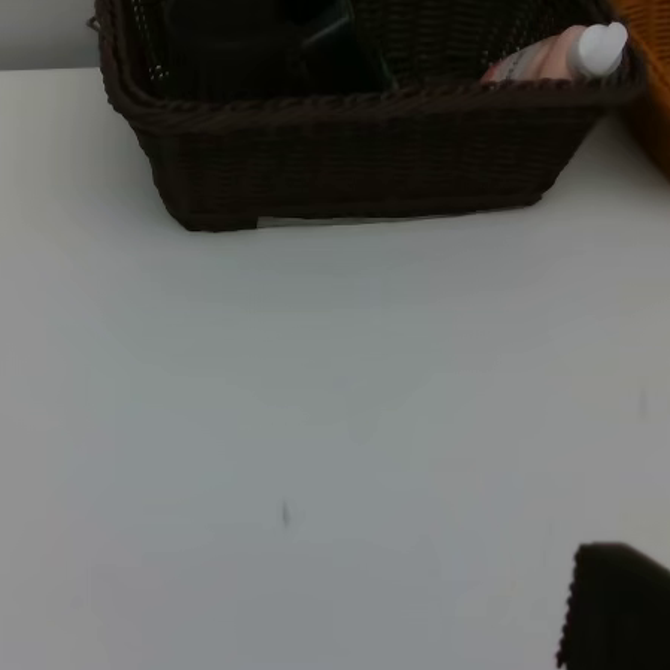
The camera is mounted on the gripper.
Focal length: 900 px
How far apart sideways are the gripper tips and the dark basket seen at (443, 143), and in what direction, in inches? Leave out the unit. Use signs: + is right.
+4.2

